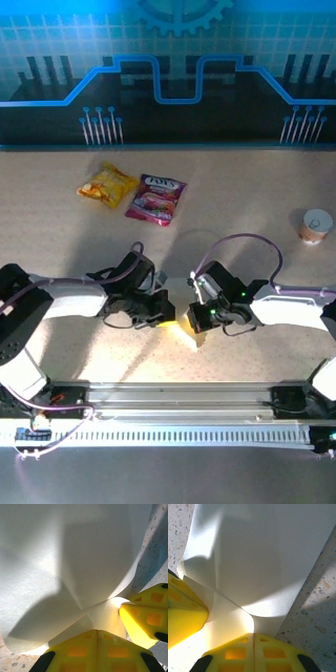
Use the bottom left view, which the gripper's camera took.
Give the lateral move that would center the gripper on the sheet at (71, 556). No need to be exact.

left 13 mm

